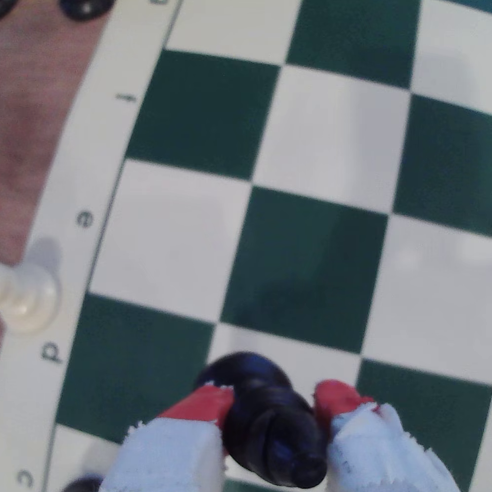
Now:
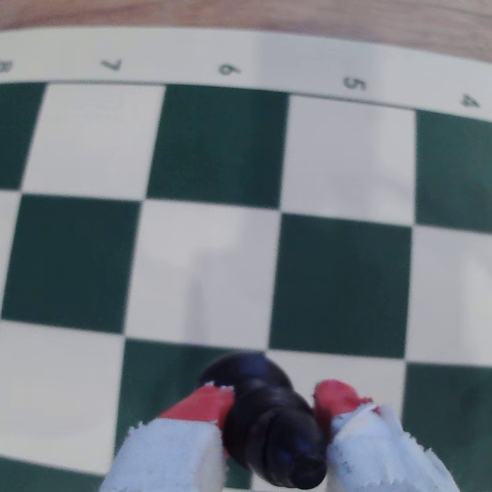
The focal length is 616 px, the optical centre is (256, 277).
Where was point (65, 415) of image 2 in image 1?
[348, 153]
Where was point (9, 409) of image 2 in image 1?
[286, 144]
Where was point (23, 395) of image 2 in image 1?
[304, 133]
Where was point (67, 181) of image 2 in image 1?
out of view
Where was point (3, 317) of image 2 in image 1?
[289, 66]
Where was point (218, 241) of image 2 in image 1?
[486, 41]
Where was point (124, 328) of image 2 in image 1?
[410, 88]
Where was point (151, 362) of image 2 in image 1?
[434, 118]
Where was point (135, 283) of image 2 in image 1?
[419, 57]
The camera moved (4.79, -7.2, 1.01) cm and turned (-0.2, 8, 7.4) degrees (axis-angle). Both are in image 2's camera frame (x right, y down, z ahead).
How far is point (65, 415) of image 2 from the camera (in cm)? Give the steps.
Match in image 1: (348, 153)
Lens distortion: too large to triangulate
Depth: about 15.2 cm
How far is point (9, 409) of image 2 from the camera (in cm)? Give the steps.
Match in image 1: (286, 144)
Lens distortion: too large to triangulate
Depth: about 15.1 cm
